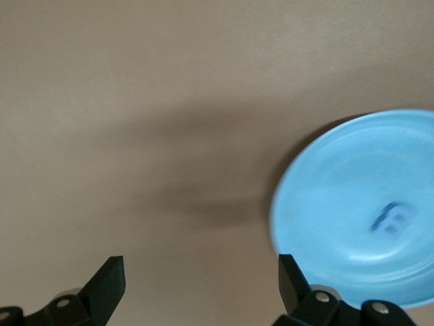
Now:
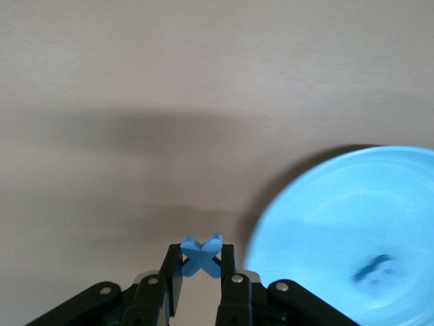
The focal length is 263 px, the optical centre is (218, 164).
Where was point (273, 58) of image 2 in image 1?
[244, 80]
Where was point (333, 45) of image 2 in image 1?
[287, 53]
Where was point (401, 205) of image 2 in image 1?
[390, 159]
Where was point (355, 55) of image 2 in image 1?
[308, 54]
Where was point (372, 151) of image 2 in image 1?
[344, 126]
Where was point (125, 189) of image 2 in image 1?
[171, 208]
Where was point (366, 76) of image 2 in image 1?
[323, 67]
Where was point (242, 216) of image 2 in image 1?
[262, 204]
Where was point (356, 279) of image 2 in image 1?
[372, 229]
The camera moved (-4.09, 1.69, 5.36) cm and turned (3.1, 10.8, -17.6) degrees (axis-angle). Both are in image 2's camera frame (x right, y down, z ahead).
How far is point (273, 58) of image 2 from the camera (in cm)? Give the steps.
In image 1: (244, 80)
Lens distortion: small
Without the rotation = (244, 80) rotated by (-3.1, -10.8, 17.6) degrees = (217, 100)
Parallax in x = 217 - 273 = -56 px
Pixels from centre = 217 - 218 = -1 px
Depth = (focal length × move right - pixels from centre × move ahead) / parallax = (263 × (-4.09) - (-1) × 5.36) / (-56) = (-1075.67 - (-5.36)) / (-56) = -1070.31 / (-56) = 19.1 cm
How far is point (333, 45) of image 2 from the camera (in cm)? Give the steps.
In image 1: (287, 53)
Lens distortion: small
Without the rotation = (287, 53) rotated by (-3.1, -10.8, 17.6) degrees = (262, 90)
Parallax in x = 262 - 333 = -71 px
Pixels from centre = 262 - 218 = 44 px
Depth = (focal length × move right - pixels from centre × move ahead) / parallax = (263 × (-4.09) - 44 × 5.36) / (-71) = (-1075.67 - 235.84) / (-71) = -1311.51 / (-71) = 18.5 cm
